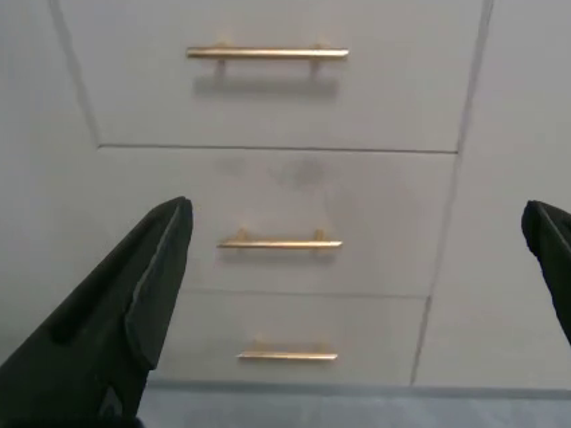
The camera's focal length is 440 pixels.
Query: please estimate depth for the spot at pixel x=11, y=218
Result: roughly 0.609 m
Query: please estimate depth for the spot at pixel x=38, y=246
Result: roughly 0.636 m
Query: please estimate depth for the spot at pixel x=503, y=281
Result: roughly 0.604 m
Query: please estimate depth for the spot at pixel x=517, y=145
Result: roughly 0.477 m
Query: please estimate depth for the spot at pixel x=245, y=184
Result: roughly 0.540 m
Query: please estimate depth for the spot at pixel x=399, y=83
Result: roughly 0.448 m
